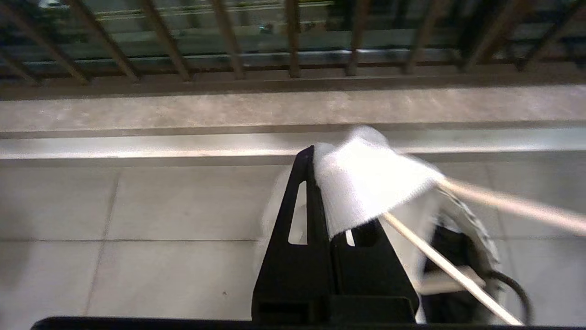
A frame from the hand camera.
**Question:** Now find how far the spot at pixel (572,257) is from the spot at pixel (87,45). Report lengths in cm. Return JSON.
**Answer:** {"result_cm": 132.9}

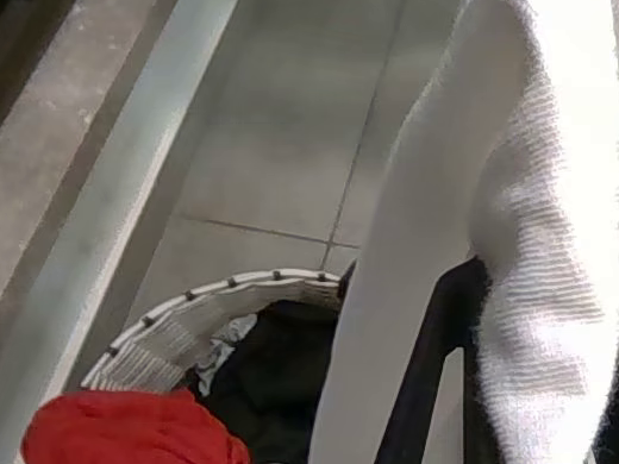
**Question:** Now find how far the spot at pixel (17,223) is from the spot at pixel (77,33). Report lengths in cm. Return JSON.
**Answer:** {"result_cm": 26.6}

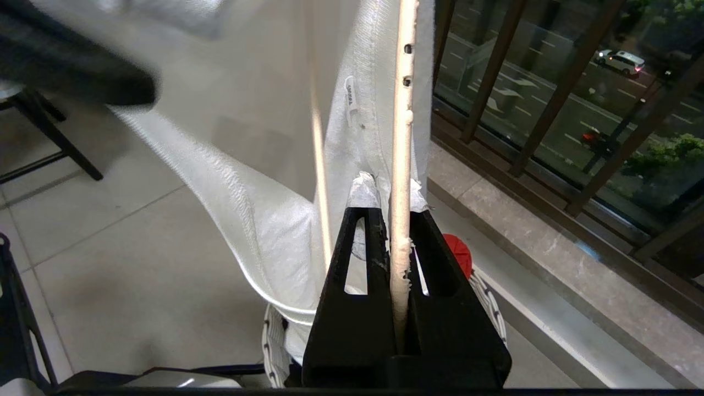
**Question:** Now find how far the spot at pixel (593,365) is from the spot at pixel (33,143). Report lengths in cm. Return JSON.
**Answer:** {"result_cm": 173.4}

